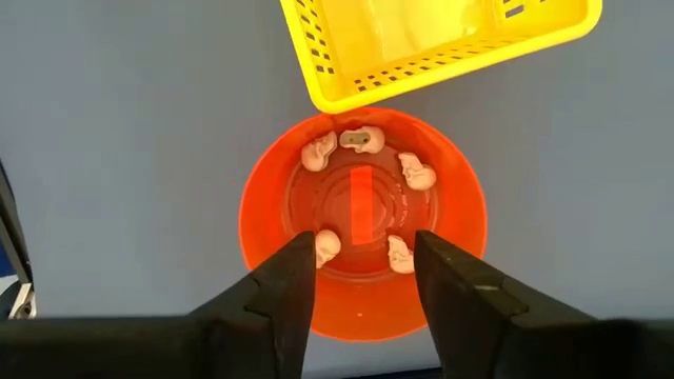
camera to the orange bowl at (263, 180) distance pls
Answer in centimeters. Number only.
17.0
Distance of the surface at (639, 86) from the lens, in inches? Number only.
7.1
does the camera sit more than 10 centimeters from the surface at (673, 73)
yep
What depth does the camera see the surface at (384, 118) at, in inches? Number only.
6.3
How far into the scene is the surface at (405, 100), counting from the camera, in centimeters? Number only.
19.0
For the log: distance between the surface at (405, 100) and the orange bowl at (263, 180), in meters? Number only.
0.089
